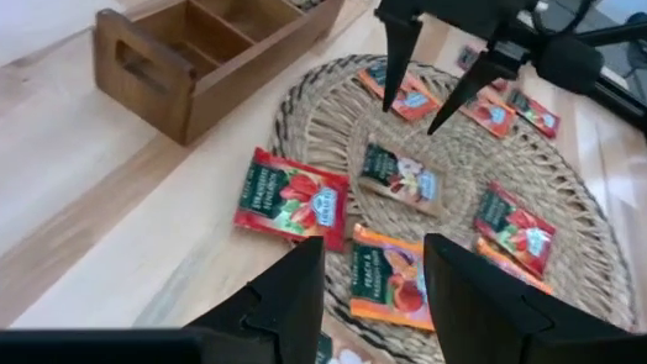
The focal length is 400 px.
What's the camera's distance to point x=180, y=99? Roughly is fine. -> 25 cm
depth from camera for point x=547, y=196
Roughly is fine. -> 41 cm
Give me the depth of point x=348, y=281. Roughly is fine. -> 26 cm
Distance to point x=576, y=109 exceeds distance to point x=317, y=21 by how much? Roughly is fine. -> 20 cm
